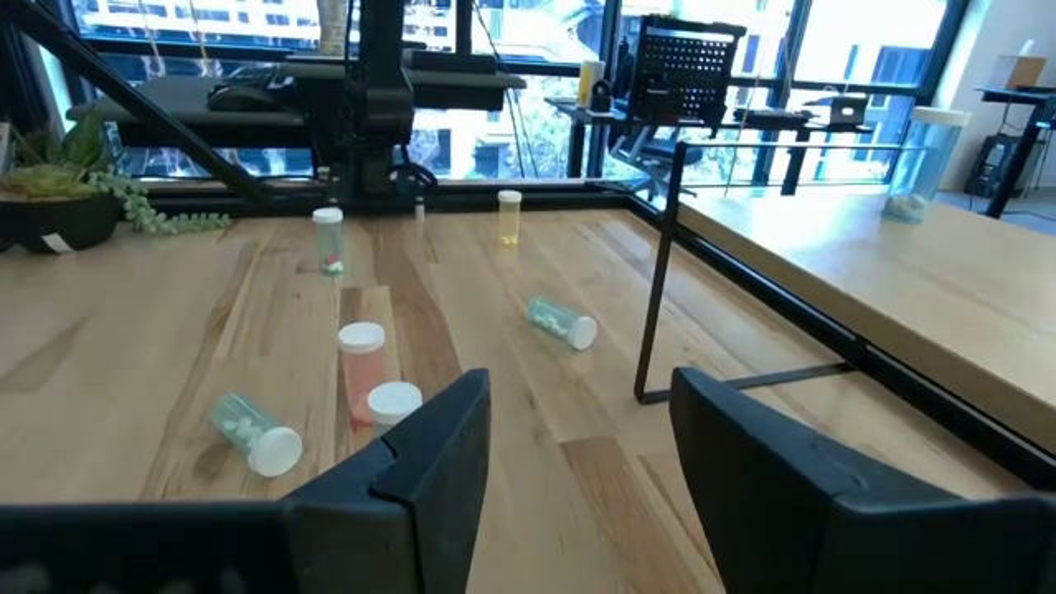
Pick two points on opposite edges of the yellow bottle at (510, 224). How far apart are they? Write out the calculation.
Real size ≈ 6.4 cm
Edges: (510, 190), (510, 245)
Size in the image = 245 - 190 = 55 px
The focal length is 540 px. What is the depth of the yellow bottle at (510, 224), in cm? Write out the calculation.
Depth = focal length * real size / size in the image = 540 * 6.4 / 55 = 62.8 cm
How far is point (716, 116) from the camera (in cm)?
244.9
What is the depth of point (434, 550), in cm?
6.7
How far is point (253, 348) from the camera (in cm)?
40.2
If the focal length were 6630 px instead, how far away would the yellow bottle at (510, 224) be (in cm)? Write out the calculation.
Depth = focal length * real size / size in the image = 6630 * 6.4 / 55 = 771.5 cm
